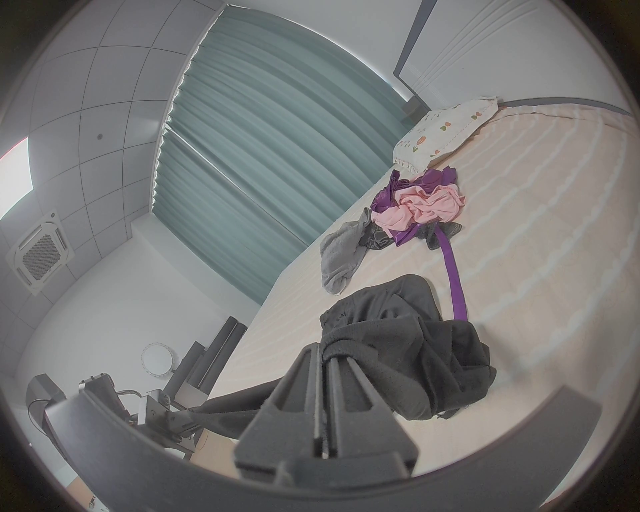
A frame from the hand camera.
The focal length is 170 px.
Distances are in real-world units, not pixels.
pixel (358, 101) to pixel (324, 172) straight line: 2 ft.
front-most of pixel (171, 199), pixel (260, 332): Pixel (260, 332).
depth at pixel (324, 172): 5 ft.
viewer distance to pixel (200, 320): 8 ft.
closest to lens, pixel (253, 301) or pixel (332, 298): Pixel (332, 298).
camera range to pixel (358, 101): 4 ft.
